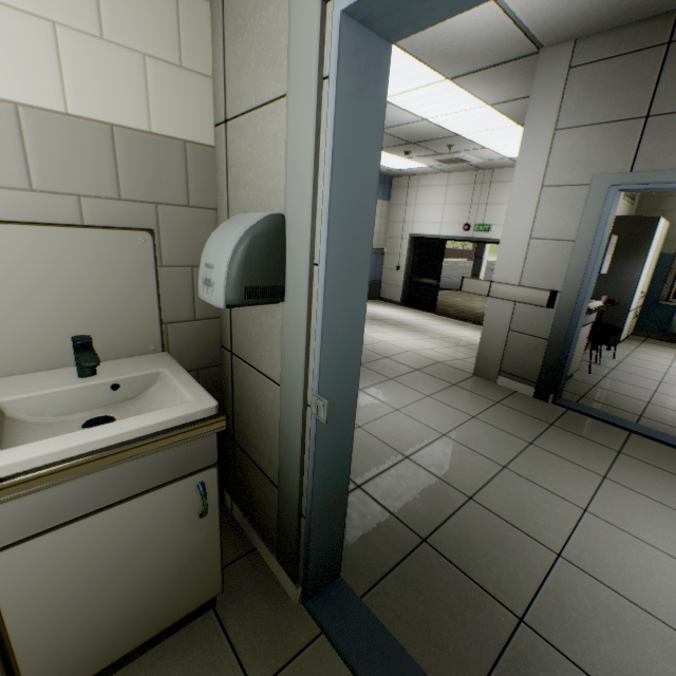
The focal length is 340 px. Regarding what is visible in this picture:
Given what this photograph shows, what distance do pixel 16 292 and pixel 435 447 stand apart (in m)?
2.58

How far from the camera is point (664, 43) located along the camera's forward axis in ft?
8.46

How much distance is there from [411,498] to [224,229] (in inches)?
73.6

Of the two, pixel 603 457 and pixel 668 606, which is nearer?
pixel 668 606

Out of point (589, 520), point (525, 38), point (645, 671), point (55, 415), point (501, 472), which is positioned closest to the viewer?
point (55, 415)

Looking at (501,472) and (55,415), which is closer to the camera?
(55,415)

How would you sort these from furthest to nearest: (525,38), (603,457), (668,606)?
1. (525,38)
2. (603,457)
3. (668,606)

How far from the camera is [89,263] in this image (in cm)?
126

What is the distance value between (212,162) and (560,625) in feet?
8.18

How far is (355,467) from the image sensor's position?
234 centimetres

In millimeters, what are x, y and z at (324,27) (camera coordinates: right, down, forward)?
(-34, -803, 875)

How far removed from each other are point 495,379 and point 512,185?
210cm

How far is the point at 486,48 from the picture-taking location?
10.4ft

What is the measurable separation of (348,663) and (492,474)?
1552 mm

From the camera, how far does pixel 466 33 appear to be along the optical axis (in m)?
2.97

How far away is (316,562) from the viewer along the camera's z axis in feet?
4.64

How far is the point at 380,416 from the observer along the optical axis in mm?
3021

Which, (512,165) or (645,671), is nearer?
(645,671)

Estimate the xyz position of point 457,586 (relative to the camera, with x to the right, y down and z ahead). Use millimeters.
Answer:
(562, 1166, 1585)

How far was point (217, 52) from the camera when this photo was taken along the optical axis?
1.32m

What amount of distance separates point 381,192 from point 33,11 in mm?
10345

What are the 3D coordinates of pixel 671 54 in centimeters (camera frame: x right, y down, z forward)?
(252, -215, 256)

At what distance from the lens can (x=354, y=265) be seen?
1.10m
